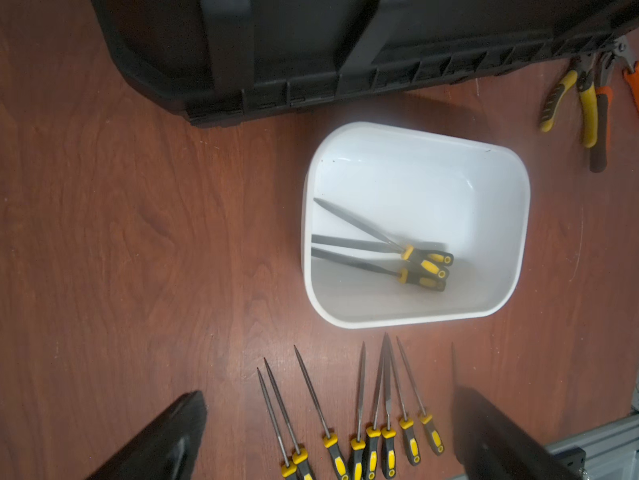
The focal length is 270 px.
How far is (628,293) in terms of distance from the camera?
46.3 centimetres

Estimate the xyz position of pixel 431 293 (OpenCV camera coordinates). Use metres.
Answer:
(0.133, 0.059, 0.310)

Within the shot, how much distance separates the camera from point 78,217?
22.9cm

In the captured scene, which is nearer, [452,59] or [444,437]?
[452,59]

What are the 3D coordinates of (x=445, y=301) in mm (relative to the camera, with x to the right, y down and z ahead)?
(143, 66, 297)

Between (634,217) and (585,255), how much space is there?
13.2 centimetres

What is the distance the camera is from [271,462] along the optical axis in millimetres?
301

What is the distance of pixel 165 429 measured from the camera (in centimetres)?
7.1

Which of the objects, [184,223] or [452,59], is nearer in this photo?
[452,59]

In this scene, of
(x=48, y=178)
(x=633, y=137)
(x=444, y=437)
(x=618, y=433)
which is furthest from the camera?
(x=618, y=433)

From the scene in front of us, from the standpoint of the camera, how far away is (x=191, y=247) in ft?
0.835

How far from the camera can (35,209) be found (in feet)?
0.724

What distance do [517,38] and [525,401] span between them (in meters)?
0.480

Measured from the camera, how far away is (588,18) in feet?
0.602

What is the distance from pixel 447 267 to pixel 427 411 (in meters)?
0.189

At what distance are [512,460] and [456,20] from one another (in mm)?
195

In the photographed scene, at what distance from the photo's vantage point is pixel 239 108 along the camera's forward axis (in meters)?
0.158
